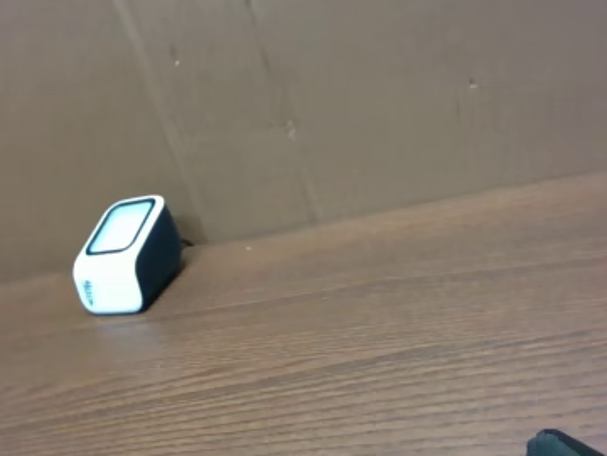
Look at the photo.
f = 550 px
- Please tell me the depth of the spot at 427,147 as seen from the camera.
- It's 23.6 in away.
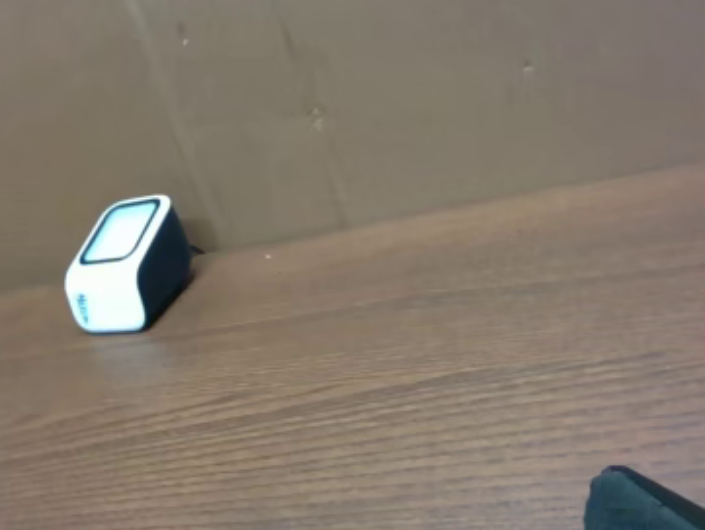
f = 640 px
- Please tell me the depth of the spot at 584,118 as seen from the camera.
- It's 22.6 in away.
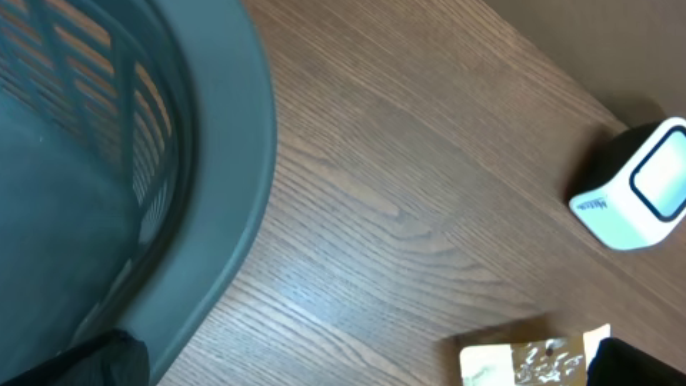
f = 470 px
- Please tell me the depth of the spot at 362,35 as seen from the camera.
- It's 17.7 in away.
